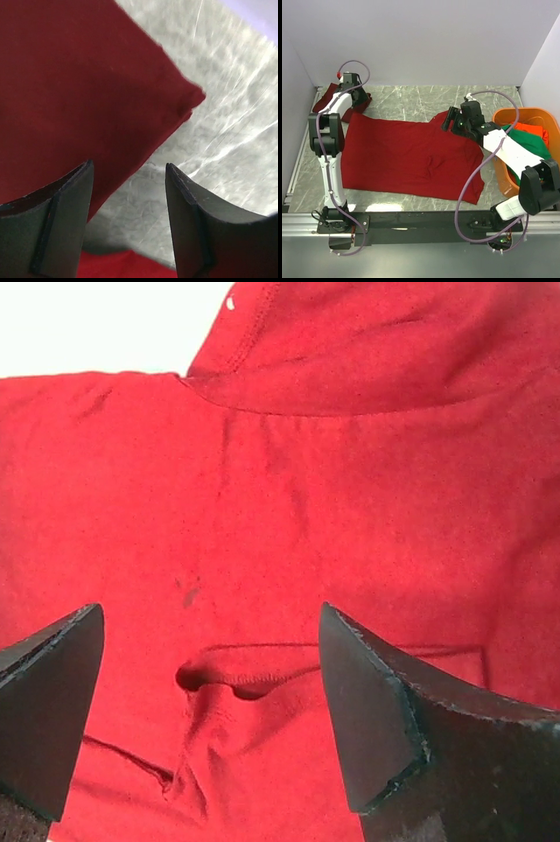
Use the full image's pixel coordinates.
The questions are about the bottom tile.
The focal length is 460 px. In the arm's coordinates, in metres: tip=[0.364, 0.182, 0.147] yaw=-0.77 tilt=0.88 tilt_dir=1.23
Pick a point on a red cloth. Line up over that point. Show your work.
Red cloth: pixel (310, 457)
Spot straight below the gripper: (322, 571)
Gap right in the image ≈ -0.007 m
Gap up in the image ≈ 0.067 m
Image right, in the arm's axes = (cos(yaw), sin(yaw)) = (cos(-0.77), sin(-0.77)) = (0.718, -0.696)
Image up, in the arm's axes = (-sin(yaw), cos(yaw)) = (0.696, 0.718)
Move = gap right · image right + gap up · image up = -0.007 · (0.718, -0.696) + 0.067 · (0.696, 0.718) = (0.042, 0.053) m
Goal = tip + move = (0.364, 0.182) + (0.042, 0.053) = (0.406, 0.235) m
Distance to move = √(0.042² + 0.053²) = 0.068 m
Lined up already (within 0.02 m)? 0.068 ≥ 0.02, so no
